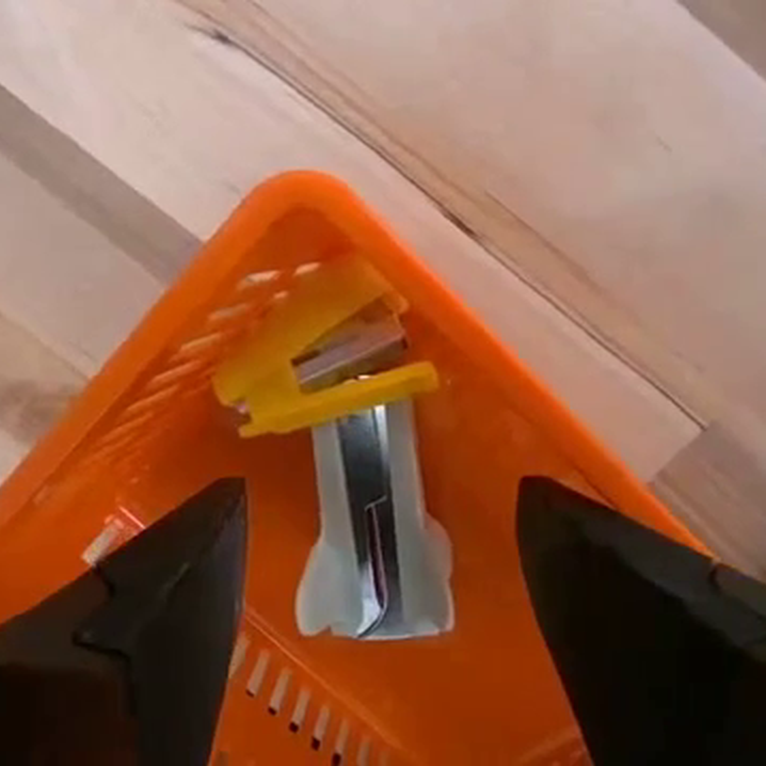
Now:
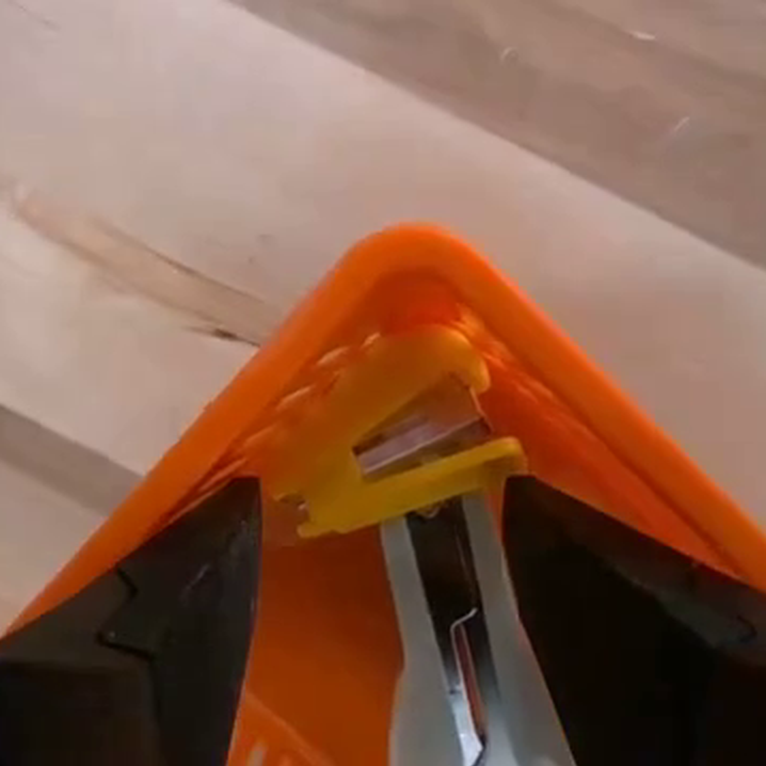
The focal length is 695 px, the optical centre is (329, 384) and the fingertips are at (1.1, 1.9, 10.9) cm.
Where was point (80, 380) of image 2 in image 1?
[68, 59]
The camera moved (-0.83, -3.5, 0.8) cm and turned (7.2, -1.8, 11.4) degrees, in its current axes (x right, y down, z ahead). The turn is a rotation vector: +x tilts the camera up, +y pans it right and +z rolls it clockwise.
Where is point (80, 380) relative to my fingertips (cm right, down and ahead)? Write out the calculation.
Match in image 1: (68, 59)
Lens distortion: small
Without the rotation = (68, 59) rotated by (-7.2, 1.8, -11.4) degrees = (56, 214)
Disparity in y = 214 − 380 = -166 px
Pixels from centre = 214 − 384 = -170 px
Depth = (focal length × move down − pixels from centre × move ahead) / disparity = (695 × (-3.5) − (-170) × 0.8) / (-166) = (-2432.5 − (-136)) / (-166) = -2296.5 / (-166) = 13.8 cm
Right of the camera = (x − centre x) × depth / focal length = (80 − 329) × 13.8 / 695 = -4.9 cm
Down from the camera = (y − centre y) × depth / focal length = (380 − 384) × 13.8 / 695 = -0.1 cm
Offset = (right, down, depth) − fingertips = (-4.9, -0.1, 13.8) − (1.1, 1.9, 10.9) = (-6.0, -2.0, 2.9) cm
Is that point where the fingertips would close? no
